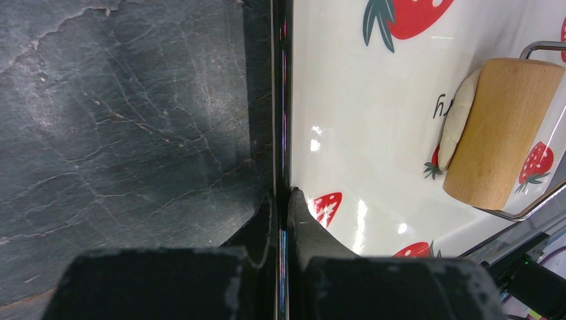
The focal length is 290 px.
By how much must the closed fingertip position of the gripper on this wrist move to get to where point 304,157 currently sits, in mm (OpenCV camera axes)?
(10, -20, 1)

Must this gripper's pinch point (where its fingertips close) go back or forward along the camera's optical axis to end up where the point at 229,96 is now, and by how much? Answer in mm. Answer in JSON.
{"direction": "back", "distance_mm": 29}

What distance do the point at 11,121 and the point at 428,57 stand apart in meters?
0.191

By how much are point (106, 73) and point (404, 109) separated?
153 mm

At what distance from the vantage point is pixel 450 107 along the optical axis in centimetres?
19.7

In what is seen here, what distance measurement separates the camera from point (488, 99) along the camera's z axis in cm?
18.3

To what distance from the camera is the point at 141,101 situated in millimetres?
105

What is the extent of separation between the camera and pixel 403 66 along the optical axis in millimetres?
159

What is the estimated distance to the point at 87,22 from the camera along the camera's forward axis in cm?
8.9

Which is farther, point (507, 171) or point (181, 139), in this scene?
point (507, 171)

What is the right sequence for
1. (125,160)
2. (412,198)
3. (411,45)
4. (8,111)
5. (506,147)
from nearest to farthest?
(8,111) < (125,160) < (411,45) < (506,147) < (412,198)

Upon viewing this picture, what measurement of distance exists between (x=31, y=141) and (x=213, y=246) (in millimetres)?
87

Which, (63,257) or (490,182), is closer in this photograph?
(63,257)

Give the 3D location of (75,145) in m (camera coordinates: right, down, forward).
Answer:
(-0.074, -0.005, 0.100)

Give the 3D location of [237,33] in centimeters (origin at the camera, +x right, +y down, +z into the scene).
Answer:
(-1.9, -5.0, 11.2)

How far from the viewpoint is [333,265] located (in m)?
0.034

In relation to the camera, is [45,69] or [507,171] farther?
[507,171]

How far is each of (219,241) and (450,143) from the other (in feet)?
0.557

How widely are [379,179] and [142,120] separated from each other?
0.144 meters

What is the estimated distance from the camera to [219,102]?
0.392ft

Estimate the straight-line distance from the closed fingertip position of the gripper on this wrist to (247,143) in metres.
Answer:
0.035

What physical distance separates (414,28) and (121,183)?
0.521ft

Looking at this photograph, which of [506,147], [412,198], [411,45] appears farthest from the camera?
[412,198]

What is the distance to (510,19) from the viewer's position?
0.623ft

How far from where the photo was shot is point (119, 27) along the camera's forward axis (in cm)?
9.3

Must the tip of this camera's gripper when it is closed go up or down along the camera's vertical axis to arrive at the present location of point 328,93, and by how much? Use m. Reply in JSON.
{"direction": "up", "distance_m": 0.051}

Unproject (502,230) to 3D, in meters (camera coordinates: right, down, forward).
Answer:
(0.273, 0.088, 0.363)
